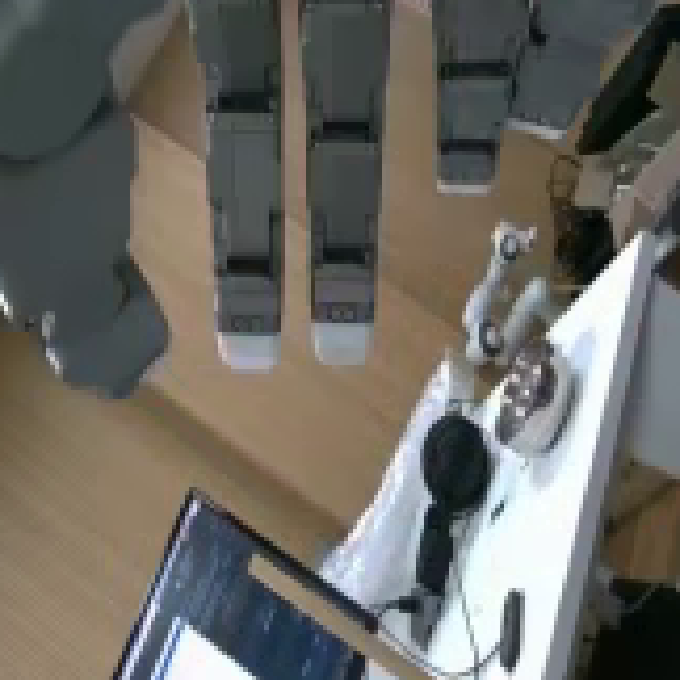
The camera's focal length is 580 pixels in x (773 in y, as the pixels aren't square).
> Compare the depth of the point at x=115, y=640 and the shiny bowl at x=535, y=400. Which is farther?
point at x=115, y=640
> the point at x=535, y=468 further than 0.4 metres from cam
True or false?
true
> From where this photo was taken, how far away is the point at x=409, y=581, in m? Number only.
0.95
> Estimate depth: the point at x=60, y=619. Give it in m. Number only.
2.29
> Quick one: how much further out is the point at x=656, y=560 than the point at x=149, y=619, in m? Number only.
0.79
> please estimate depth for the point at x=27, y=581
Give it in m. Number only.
2.30
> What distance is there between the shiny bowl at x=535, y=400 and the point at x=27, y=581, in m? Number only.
2.33
